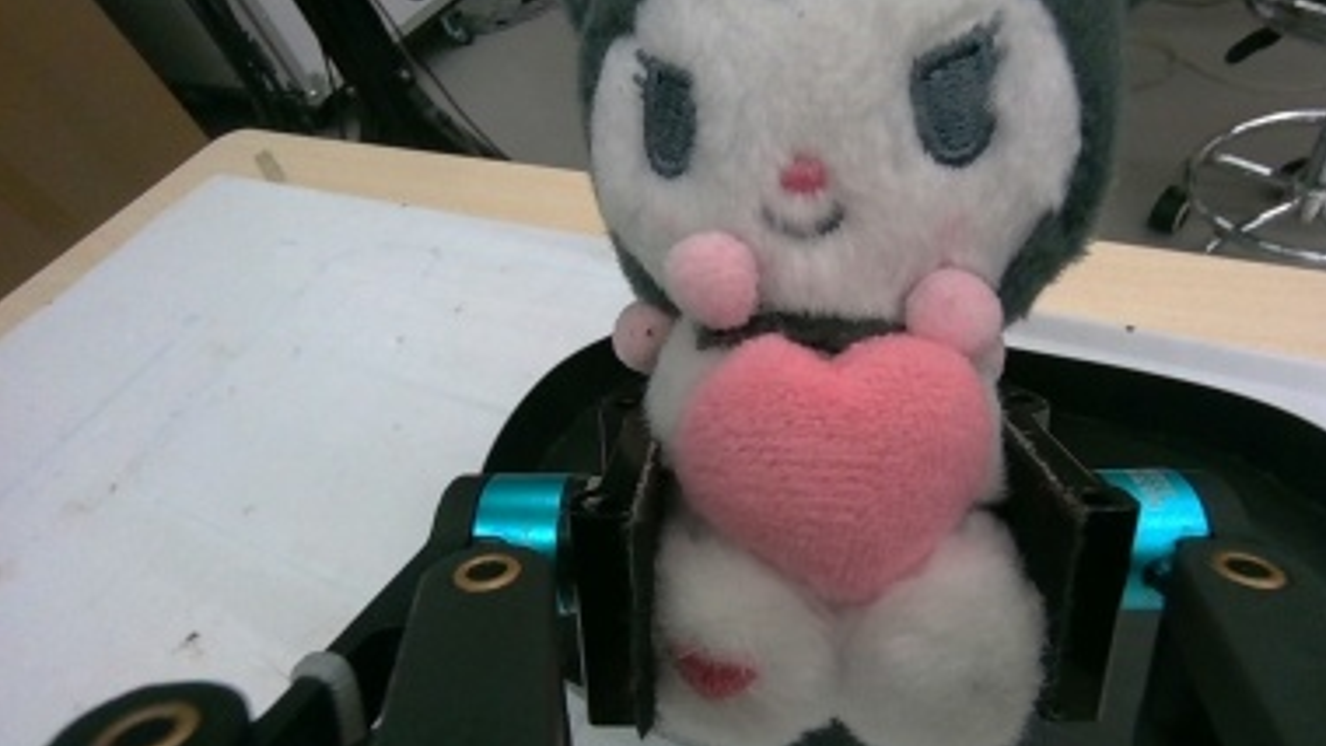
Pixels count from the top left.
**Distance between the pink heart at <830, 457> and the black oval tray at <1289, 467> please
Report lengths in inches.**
My estimate is 9.2 inches.

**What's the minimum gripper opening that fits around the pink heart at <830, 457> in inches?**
Looks like 1.1 inches.

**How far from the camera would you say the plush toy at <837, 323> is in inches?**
Looks like 3.2 inches.

